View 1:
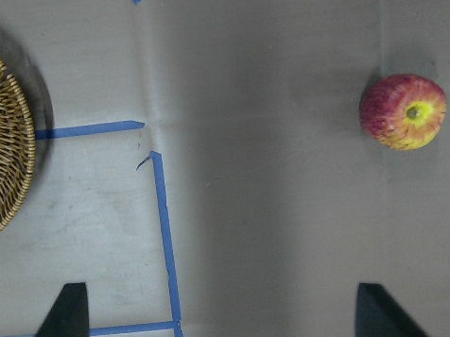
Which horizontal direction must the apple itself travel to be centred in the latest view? Left.
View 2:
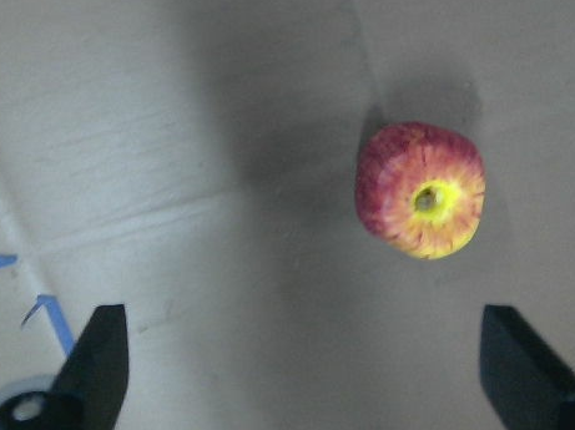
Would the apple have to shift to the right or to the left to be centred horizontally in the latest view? Left.
